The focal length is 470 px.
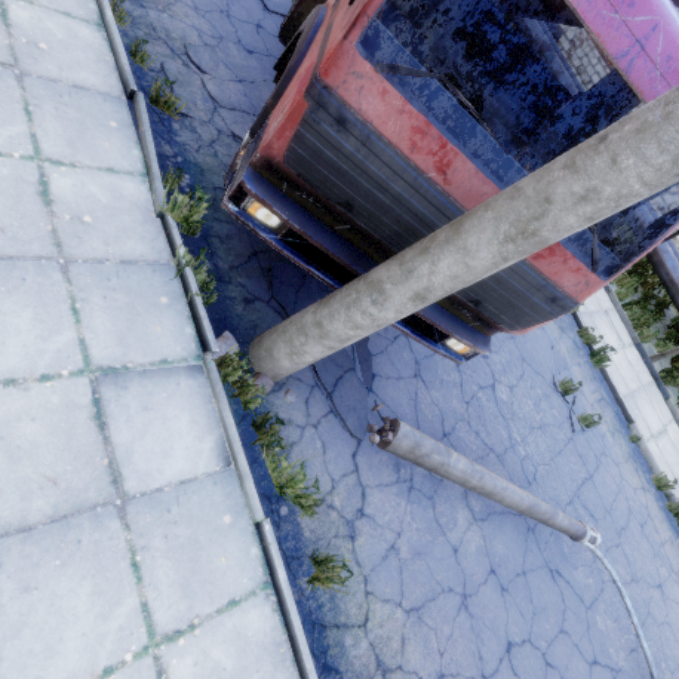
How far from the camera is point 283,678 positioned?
355cm

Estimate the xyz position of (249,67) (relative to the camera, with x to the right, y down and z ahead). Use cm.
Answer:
(-127, -380, 665)

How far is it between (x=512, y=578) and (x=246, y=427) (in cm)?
385

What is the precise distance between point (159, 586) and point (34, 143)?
12.6 ft

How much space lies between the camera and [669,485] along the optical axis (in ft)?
31.0

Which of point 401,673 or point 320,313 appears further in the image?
point 401,673

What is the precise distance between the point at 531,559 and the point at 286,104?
5.94 metres

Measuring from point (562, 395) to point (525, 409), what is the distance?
1.43 meters

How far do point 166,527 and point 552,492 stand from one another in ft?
19.0

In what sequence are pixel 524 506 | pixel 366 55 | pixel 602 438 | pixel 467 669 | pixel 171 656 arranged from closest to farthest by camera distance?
pixel 366 55 → pixel 171 656 → pixel 467 669 → pixel 524 506 → pixel 602 438

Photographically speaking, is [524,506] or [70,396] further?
[524,506]

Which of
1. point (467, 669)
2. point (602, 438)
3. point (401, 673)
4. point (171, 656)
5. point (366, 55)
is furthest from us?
point (602, 438)

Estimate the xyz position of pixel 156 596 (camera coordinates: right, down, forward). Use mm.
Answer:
(-1290, 1806, 3214)

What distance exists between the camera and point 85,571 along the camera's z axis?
3006mm

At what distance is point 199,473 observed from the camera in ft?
12.3

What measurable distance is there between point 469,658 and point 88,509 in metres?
4.01

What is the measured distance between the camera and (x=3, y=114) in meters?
3.98

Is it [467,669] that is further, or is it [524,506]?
[524,506]

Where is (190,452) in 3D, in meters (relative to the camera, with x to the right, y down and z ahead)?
(-1.22, 0.93, 3.78)

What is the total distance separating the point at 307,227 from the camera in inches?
149

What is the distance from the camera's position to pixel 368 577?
442 centimetres

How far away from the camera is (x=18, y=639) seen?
2.65 m

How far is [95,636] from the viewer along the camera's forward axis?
2.90 meters
